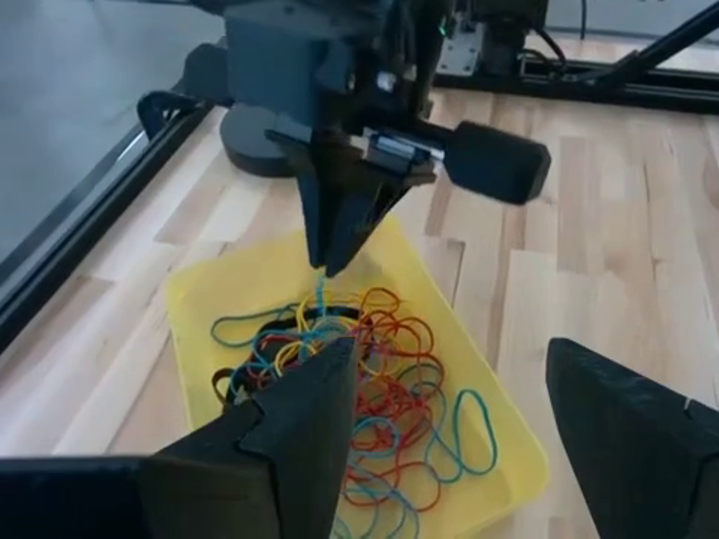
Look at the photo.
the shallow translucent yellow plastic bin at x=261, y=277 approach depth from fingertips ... 30 cm
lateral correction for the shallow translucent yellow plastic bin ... left
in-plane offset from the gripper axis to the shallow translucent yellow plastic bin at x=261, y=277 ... 14 cm to the left, 9 cm down
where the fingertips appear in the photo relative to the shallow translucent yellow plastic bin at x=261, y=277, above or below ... below
